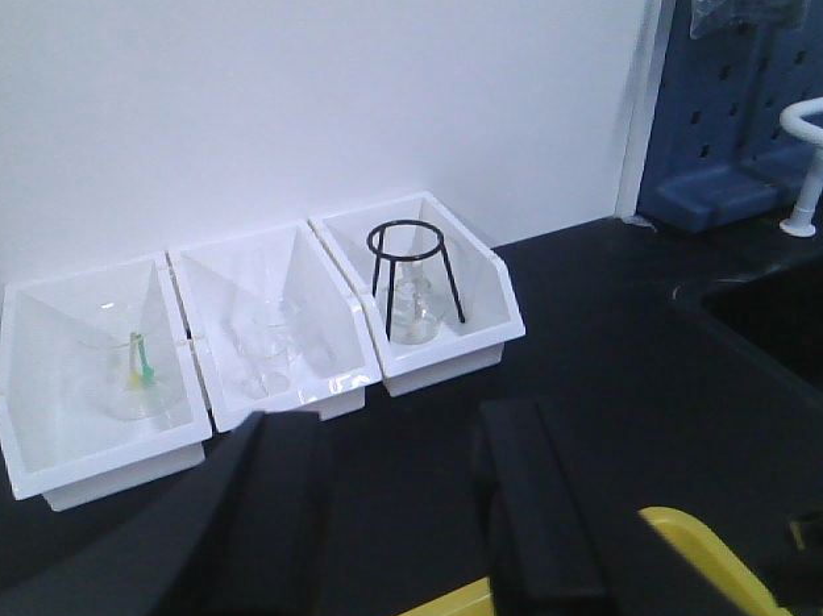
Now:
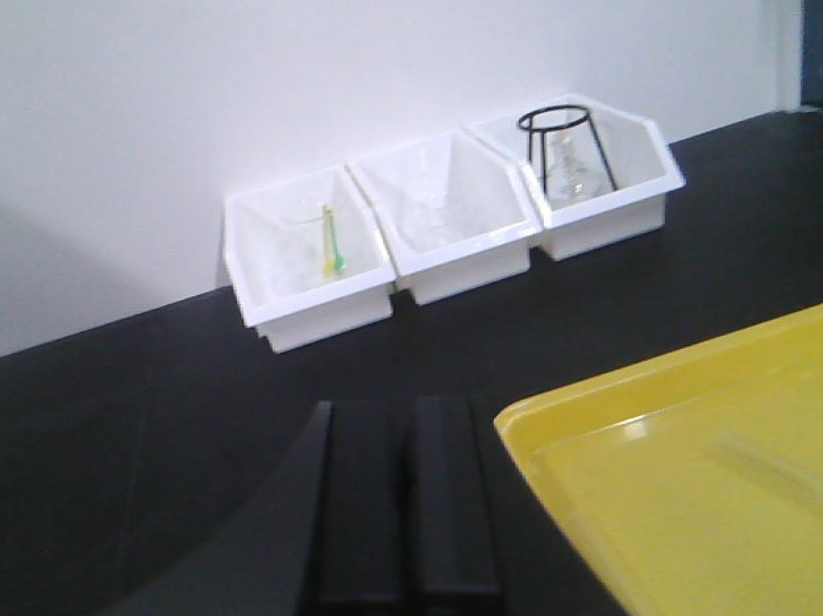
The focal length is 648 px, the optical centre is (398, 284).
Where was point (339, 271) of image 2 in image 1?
[147, 385]
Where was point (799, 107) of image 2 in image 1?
[634, 217]
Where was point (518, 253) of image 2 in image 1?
[353, 396]
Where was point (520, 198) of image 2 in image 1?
[362, 340]
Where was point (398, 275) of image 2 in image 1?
[215, 432]
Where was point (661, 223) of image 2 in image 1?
[499, 360]
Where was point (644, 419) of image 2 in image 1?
out of view
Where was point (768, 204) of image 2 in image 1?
[599, 348]
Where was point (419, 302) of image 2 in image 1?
hidden
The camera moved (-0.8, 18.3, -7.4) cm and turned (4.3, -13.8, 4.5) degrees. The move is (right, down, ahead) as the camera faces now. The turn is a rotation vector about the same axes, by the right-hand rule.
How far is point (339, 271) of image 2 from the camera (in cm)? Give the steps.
Same point in image 1: (147, 385)
Lens distortion: small
With the camera's turn undone = (147, 385) rotated by (-4.3, 13.8, -4.5) degrees = (322, 441)
Parallax in y = 441 - 271 = 170 px
Pixels from centre = 441 - 284 = 157 px
Depth = (focal length · move down - pixels from centre · move ahead) / parallax = (648 · 18.3 - 157 · (-7.4)) / 170 = (11858.4 - (-1161.8)) / 170 = 13020.2 / 170 = 76.6 cm
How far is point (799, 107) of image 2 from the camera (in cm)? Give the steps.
Same point in image 1: (634, 217)
Lens distortion: small
With the camera's turn undone = (634, 217) rotated by (-4.3, 13.8, -4.5) degrees = (824, 233)
Parallax in y = 233 - 107 = 126 px
Pixels from centre = 233 - 284 = -51 px
Depth = (focal length · move down - pixels from centre · move ahead) / parallax = (648 · 18.3 - (-51) · (-7.4)) / 126 = (11858.4 - 377.4) / 126 = 11481 / 126 = 91.1 cm
